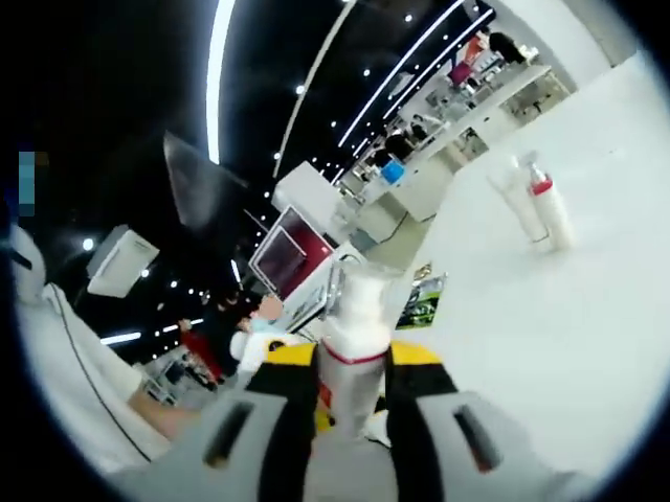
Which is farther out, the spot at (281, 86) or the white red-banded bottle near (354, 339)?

The spot at (281, 86) is more distant.

